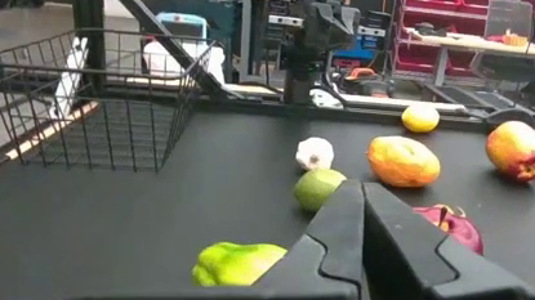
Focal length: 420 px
Tell me the end-effector-frame translation to the green pepper at x=232, y=263.
Answer:
It needs 7.2 cm left, 12.9 cm down and 13.6 cm forward.
Where is the white garlic at x=315, y=150 left-right relative to the gripper fingers, and how far?
Answer:
That's 2.1 cm left.
Looking down the gripper's axis, how far ahead of the tips is the white garlic at x=315, y=150?
Answer:
About 39.2 cm along the axis.
